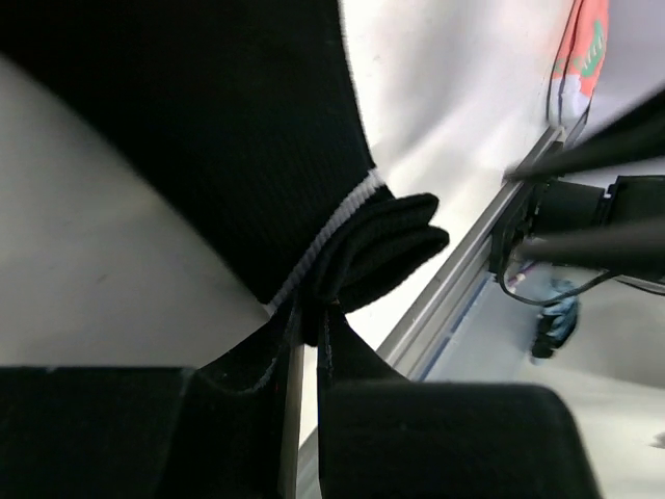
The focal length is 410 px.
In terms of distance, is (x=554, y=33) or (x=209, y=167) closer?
(x=209, y=167)

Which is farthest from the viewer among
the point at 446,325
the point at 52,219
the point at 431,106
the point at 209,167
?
the point at 446,325

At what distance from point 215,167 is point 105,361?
0.193 ft

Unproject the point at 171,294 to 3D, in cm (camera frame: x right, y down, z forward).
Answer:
(-4.6, 1.2, 11.7)

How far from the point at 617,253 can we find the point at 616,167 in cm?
2.7

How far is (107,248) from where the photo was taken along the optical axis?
0.322 ft

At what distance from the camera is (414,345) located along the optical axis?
284 mm

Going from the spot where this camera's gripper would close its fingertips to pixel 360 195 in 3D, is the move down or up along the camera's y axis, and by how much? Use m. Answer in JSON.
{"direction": "up", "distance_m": 0.040}

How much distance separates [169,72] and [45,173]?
0.034 metres

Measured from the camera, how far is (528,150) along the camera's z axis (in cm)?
39.4

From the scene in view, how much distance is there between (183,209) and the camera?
11.0 cm

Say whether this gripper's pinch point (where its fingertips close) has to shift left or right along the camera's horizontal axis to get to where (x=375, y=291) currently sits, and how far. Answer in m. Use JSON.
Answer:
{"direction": "right", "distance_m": 0.023}

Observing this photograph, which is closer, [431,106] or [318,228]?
[318,228]

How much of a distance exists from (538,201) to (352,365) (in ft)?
1.266

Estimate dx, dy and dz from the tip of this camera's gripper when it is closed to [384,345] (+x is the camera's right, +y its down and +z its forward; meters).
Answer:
(0.039, 0.039, 0.099)

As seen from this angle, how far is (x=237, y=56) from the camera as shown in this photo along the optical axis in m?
0.104

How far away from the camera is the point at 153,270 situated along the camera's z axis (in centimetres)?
11.0

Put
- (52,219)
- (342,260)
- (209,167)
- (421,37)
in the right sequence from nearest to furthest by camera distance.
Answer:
(52,219) < (209,167) < (342,260) < (421,37)

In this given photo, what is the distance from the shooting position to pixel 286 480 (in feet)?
0.262

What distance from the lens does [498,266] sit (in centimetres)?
38.2

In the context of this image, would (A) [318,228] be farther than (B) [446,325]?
No

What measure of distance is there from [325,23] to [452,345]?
292mm

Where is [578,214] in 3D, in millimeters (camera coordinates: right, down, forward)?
(237, -36, 386)

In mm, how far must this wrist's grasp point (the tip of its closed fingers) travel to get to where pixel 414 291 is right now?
126

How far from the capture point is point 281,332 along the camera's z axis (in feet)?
0.330

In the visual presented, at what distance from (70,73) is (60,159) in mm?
18

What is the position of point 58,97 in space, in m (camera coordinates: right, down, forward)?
(-0.055, -0.031, 0.081)
